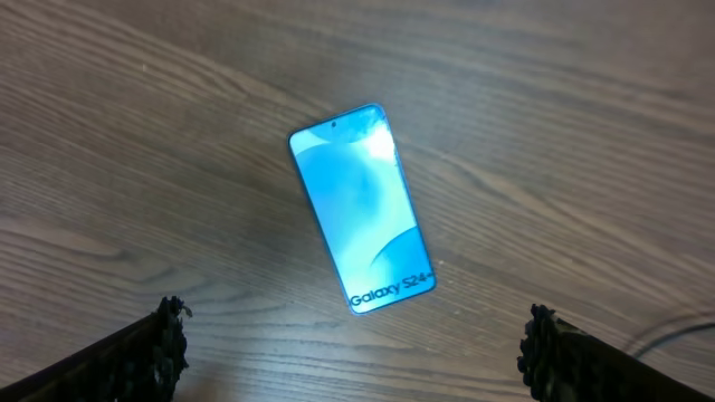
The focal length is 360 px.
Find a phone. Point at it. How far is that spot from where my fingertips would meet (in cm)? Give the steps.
Where the fingertips would meet: pixel (354, 330), depth ≈ 9.5 cm
Phone: pixel (343, 151), depth ≈ 27.4 cm
Forward = object depth − fingertip depth = 27.4 − 9.5 = 17.9 cm
Right of the fingertips ≈ -1.0 cm
Down from the fingertips ≈ -7.2 cm
Distance = √(forward² + right² + down²) = √(17.9² + (-1.0)² + (-7.2)²) = 19.3 cm
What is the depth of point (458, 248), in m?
0.304
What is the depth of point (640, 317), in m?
0.329
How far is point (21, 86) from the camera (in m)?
0.259
